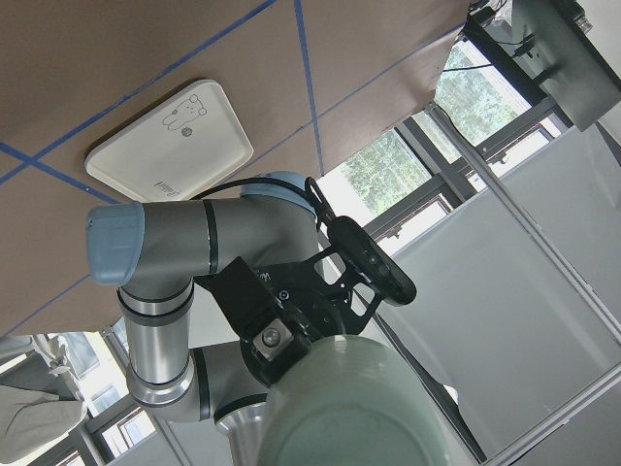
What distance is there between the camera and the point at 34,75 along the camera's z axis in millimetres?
455

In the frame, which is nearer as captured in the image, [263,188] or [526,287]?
[263,188]

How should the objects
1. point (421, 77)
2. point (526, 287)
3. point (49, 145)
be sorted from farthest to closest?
point (526, 287)
point (421, 77)
point (49, 145)

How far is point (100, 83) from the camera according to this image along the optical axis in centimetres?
52.0

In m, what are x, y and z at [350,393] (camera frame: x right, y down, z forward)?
(0.018, 0.071, 0.202)

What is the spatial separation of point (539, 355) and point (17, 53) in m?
2.73

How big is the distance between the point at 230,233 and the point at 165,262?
0.06 metres

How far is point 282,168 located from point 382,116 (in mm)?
325

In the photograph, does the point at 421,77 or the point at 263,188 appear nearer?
the point at 263,188

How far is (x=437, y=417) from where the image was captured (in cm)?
20.2

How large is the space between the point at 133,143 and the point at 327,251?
1.355 feet

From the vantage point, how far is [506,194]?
129.0 cm

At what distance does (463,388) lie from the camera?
8.345 ft

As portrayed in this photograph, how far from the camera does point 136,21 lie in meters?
0.47

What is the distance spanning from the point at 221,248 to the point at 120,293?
0.396ft

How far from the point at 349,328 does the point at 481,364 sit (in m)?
2.46

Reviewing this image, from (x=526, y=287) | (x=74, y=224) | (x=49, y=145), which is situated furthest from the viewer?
(x=526, y=287)

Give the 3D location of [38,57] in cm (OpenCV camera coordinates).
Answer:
(-26.8, -17.4, 44.1)

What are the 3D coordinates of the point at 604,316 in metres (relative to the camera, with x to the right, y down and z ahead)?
(0.790, 0.220, 1.204)

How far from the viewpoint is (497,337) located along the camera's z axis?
254.6 cm

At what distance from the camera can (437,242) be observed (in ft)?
8.69

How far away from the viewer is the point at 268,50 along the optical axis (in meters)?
0.66
